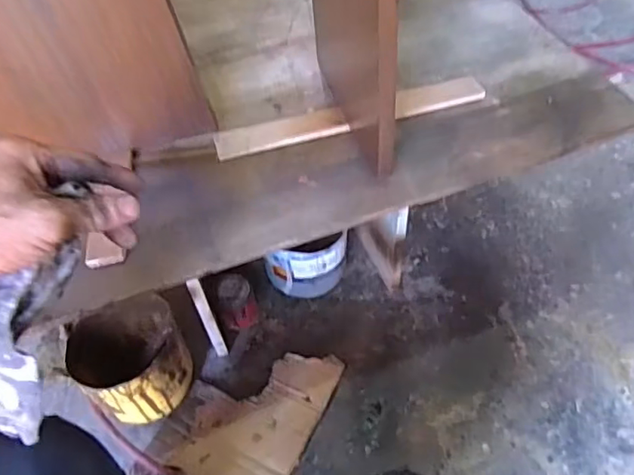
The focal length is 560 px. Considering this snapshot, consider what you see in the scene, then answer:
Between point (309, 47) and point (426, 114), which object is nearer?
point (426, 114)

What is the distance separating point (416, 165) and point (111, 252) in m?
0.377

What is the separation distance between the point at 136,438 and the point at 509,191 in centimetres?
88.4

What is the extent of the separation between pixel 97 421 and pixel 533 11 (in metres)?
1.643

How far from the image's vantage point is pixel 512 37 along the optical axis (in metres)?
0.853

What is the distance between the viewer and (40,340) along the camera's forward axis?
1.025 metres

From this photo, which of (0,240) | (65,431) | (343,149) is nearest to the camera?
(0,240)

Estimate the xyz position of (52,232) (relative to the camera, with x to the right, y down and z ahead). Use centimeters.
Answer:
(-15.6, -0.3, 32.9)

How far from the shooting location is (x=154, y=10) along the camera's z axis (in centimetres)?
57.1

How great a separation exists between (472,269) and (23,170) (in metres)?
0.899

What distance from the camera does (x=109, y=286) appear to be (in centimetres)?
60.5

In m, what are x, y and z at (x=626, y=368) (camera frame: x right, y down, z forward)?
(0.532, 0.225, 0.958)

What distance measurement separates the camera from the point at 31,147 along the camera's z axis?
1.146ft

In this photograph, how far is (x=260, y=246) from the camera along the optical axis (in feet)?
2.052

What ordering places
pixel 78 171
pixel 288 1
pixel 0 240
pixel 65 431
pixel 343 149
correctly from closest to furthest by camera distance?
pixel 0 240
pixel 78 171
pixel 65 431
pixel 343 149
pixel 288 1

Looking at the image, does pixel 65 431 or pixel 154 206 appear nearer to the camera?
pixel 65 431

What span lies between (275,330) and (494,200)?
0.553 meters

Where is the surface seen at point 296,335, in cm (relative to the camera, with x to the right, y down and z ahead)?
(-3.8, 17.9, 102.1)

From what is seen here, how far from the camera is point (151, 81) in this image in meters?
0.642

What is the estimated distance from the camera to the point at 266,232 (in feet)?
2.087

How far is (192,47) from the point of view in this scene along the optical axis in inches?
34.74

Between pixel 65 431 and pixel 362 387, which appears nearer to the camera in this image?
pixel 65 431

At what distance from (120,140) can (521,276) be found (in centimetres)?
76.9
